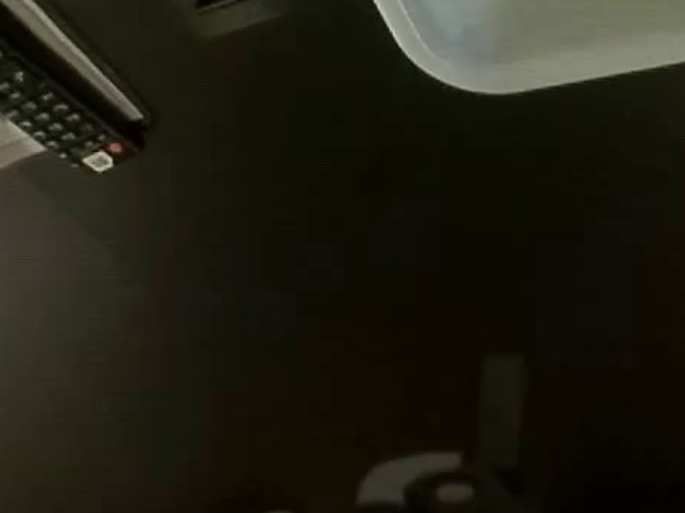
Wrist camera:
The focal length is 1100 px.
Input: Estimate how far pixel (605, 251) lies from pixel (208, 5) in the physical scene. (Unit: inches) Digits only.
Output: 10.1
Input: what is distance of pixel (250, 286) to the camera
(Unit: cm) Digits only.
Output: 72.1
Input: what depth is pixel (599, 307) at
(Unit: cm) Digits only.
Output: 66.7
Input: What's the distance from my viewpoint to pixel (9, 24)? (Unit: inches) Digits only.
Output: 22.6
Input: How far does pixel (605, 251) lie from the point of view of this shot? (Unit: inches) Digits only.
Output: 24.7
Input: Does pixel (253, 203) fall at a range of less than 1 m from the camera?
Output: yes
